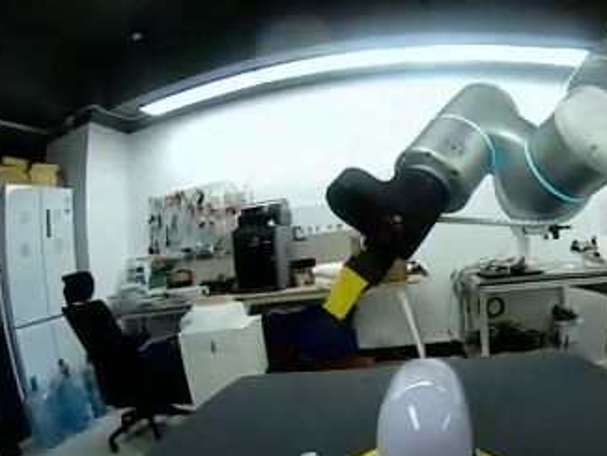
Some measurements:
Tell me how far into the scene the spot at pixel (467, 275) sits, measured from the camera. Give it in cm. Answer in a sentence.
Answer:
Seen from the camera, the spot at pixel (467, 275) lies at a depth of 236.0 centimetres.
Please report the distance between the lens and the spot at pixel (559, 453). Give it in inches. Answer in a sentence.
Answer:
Relative to the camera, the spot at pixel (559, 453) sits at a depth of 11.4 inches.
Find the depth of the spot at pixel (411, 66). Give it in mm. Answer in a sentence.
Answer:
Relative to the camera, the spot at pixel (411, 66) sits at a depth of 3160 millimetres.
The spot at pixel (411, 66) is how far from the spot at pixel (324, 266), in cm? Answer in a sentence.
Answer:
The segment joining the spot at pixel (324, 266) and the spot at pixel (411, 66) has a length of 187.1 centimetres.
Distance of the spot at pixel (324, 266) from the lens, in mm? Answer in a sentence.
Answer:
In camera coordinates, the spot at pixel (324, 266) has a depth of 2811 millimetres.
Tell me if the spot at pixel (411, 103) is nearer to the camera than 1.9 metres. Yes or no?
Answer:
no
